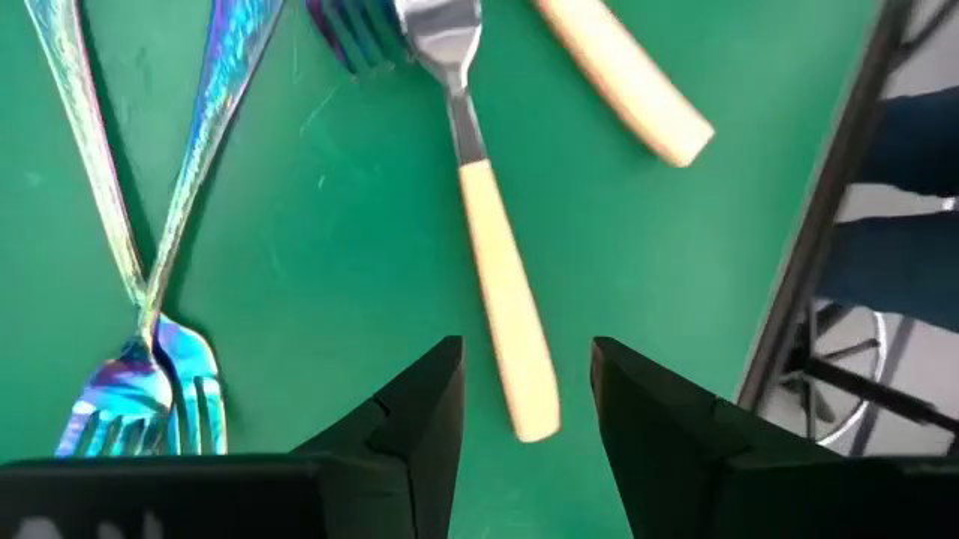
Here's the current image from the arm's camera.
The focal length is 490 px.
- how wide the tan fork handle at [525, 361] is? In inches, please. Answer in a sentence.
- The width of the tan fork handle at [525, 361] is 0.6 in.
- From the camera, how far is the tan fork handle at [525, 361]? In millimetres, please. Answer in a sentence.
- Seen from the camera, the tan fork handle at [525, 361] lies at a depth of 174 mm.
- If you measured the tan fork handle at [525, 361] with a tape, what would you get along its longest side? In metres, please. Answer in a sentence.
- The longest visible dimension of the tan fork handle at [525, 361] is 0.102 m.
